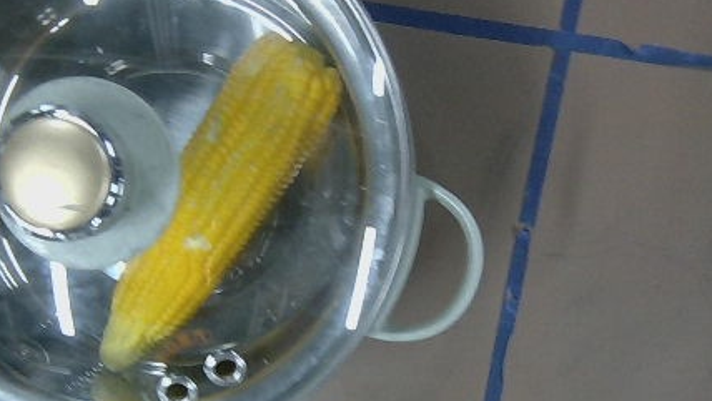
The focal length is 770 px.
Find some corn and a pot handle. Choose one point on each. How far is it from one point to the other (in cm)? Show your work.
Corn: pixel (268, 117), depth ≈ 34.6 cm
Pot handle: pixel (431, 192), depth ≈ 32.3 cm
Gap in the image plane ≈ 8.0 cm
Depth gap = 34.6 - 32.3 = 2.3 cm
Total distance = √(gap in the image plane² + depth gap²) = √(8.0² + 2.3²) = 8.3 cm
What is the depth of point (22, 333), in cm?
36.9
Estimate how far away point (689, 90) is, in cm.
43.2
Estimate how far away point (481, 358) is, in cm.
45.8
